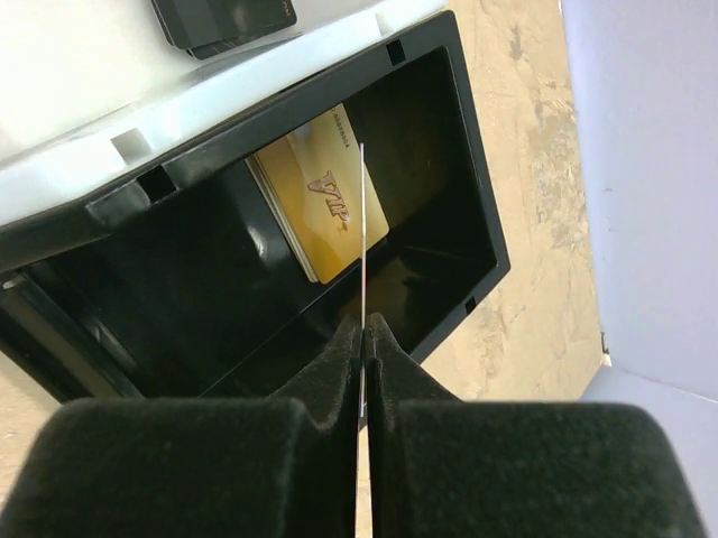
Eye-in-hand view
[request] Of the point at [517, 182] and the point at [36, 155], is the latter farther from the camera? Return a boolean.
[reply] false
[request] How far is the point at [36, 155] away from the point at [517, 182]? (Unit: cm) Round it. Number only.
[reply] 32
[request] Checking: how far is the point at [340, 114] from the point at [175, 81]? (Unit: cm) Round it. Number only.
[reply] 8
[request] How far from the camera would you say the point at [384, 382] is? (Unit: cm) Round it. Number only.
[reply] 9
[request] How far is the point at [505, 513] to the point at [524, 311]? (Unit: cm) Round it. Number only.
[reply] 39
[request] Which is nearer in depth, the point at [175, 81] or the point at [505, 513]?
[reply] point at [505, 513]
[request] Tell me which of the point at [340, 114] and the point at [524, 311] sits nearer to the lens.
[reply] point at [340, 114]
